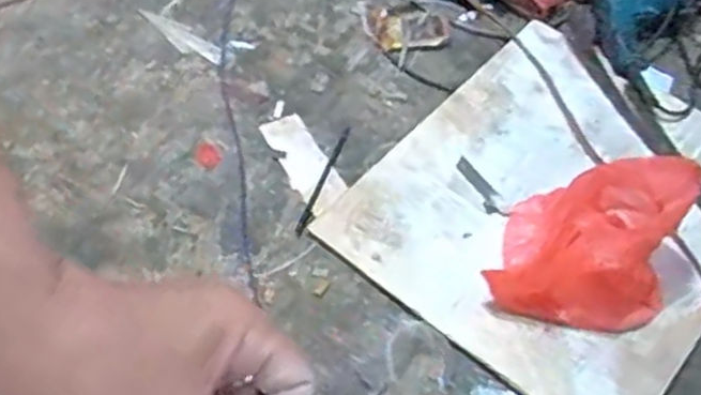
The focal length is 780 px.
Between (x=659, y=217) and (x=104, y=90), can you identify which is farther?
(x=104, y=90)

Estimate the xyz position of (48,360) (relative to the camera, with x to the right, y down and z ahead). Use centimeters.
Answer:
(-10.1, 5.4, 25.8)

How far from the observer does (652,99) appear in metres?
1.096

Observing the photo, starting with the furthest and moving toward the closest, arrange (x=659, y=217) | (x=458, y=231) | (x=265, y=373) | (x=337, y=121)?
(x=337, y=121), (x=458, y=231), (x=659, y=217), (x=265, y=373)

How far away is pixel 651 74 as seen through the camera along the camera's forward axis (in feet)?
3.793

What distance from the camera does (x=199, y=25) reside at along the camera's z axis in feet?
3.928

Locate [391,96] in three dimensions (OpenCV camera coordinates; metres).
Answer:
(0.058, -0.144, 1.117)

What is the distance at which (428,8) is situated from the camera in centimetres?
122.3

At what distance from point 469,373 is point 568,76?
485mm

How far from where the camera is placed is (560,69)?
3.770 ft

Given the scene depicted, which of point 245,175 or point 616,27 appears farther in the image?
point 616,27

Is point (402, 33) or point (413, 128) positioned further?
point (402, 33)

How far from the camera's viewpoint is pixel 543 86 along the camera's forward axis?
112.1cm

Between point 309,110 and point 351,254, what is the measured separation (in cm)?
26.3

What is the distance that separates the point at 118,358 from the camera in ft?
0.869

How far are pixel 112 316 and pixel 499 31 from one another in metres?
1.033

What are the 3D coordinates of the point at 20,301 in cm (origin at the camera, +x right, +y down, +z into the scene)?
(-11.0, 3.5, 25.7)

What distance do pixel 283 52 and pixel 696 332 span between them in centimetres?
67.9

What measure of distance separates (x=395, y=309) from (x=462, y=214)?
0.164 meters

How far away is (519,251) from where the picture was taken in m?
0.951

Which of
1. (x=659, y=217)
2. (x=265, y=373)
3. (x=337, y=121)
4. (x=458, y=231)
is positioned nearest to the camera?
(x=265, y=373)

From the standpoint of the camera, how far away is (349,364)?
87.1cm

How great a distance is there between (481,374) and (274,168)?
1.240ft
